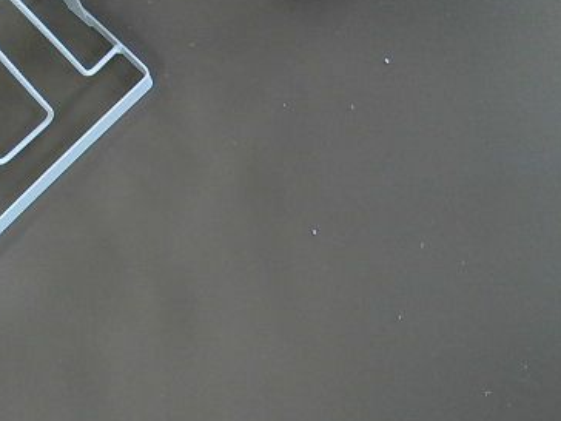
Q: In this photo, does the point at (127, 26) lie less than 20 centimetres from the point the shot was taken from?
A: no
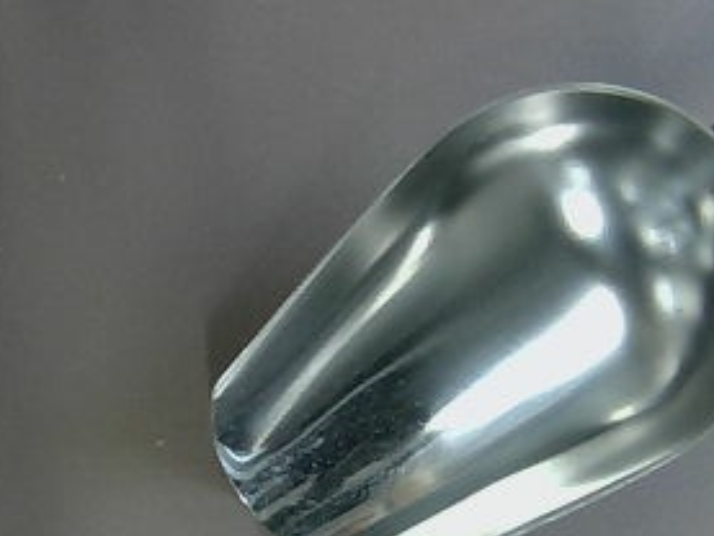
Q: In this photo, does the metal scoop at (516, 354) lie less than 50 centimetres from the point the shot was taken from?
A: yes
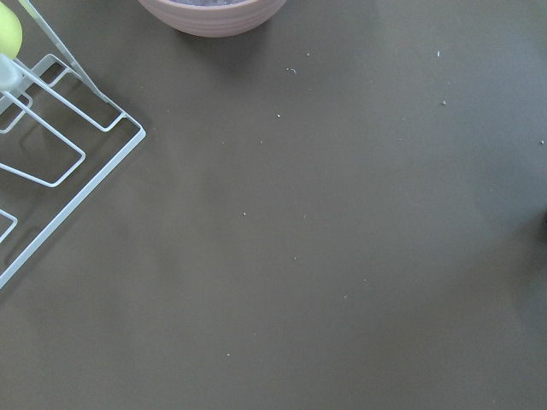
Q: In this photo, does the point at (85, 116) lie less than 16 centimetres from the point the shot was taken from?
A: no
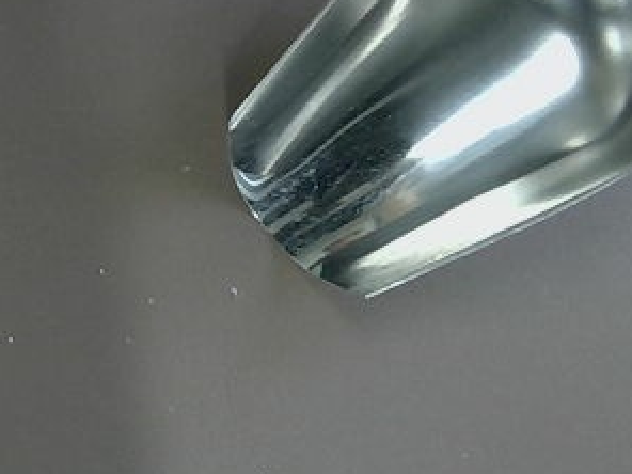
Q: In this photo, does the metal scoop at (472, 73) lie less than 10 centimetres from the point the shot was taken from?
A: no
